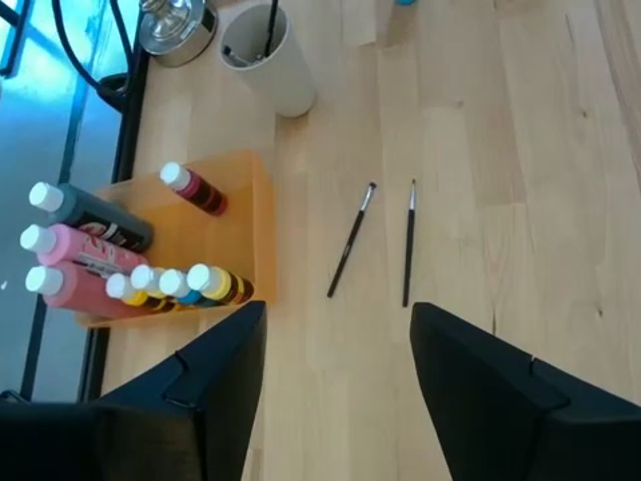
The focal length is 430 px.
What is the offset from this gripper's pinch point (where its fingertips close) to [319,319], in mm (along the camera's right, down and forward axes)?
(-6, 67, 366)

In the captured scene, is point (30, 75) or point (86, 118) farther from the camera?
point (30, 75)

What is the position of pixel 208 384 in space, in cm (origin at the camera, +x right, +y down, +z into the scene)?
(-1.7, 2.1, 6.3)

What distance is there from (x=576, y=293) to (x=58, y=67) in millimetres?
2787

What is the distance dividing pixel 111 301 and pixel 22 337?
1.762 meters

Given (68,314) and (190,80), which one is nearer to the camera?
(190,80)

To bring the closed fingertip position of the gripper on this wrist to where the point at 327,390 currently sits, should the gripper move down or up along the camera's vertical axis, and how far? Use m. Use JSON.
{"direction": "down", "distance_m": 0.137}

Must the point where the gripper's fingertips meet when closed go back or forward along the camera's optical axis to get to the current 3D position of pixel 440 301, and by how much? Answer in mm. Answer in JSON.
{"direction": "forward", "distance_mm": 330}

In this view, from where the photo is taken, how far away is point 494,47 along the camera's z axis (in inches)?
19.79

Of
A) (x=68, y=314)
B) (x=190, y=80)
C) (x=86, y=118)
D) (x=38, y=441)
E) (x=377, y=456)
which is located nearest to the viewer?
(x=38, y=441)

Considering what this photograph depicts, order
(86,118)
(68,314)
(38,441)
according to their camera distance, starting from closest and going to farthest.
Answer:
1. (38,441)
2. (68,314)
3. (86,118)

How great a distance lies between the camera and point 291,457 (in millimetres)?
441

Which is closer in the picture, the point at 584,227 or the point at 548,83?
the point at 584,227

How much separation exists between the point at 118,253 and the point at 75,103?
6.870 feet

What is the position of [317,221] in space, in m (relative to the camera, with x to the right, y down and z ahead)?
(-0.005, -0.023, 0.513)

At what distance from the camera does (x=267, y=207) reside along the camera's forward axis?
1.678ft

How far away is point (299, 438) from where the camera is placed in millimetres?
444

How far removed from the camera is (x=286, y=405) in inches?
18.10

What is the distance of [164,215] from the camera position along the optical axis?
1.955 ft

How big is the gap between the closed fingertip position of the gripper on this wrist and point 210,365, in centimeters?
4.6

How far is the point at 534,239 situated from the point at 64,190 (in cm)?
50.0

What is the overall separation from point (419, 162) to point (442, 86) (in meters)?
0.098

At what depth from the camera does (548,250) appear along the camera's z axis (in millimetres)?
420

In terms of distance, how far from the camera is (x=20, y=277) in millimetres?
1937

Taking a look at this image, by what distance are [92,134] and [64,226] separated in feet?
6.155

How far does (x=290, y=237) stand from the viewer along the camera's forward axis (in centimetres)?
51.8

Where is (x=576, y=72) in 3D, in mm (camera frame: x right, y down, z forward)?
(266, -175, 463)
